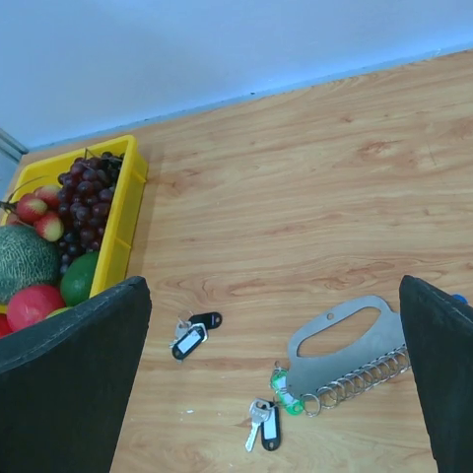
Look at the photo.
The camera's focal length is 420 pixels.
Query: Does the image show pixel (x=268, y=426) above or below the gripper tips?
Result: below
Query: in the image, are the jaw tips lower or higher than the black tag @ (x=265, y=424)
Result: higher
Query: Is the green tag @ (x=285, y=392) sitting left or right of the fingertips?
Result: right
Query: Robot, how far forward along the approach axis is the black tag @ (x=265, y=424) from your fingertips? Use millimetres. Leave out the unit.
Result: 49
